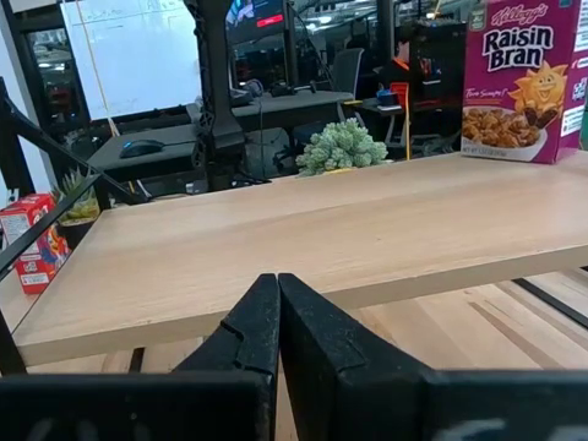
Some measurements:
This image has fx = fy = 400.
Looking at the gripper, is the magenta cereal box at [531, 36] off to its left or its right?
Looks like right.
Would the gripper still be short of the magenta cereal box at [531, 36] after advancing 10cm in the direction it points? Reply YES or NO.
YES
